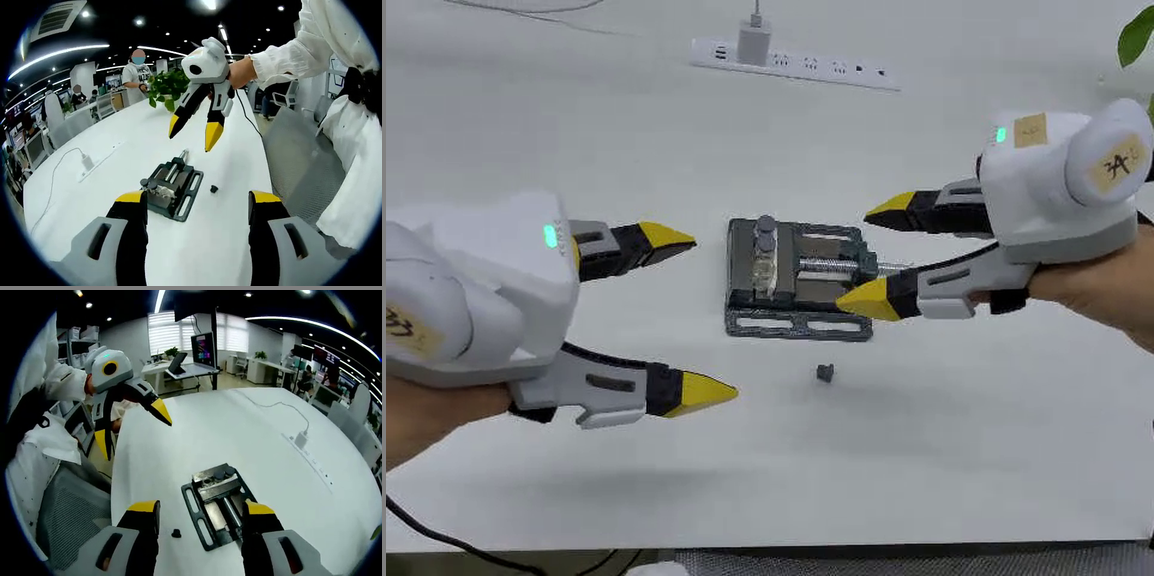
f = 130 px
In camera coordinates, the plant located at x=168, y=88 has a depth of 0.72 m.
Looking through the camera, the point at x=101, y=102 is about 2.41 m away.
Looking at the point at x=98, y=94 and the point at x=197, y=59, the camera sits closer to the point at x=197, y=59.
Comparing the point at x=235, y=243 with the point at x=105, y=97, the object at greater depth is the point at x=105, y=97.
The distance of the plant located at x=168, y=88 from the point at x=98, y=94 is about 3.79 m.
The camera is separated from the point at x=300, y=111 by 1.78 m.
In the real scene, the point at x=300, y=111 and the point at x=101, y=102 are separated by 4.45 m, point to point.
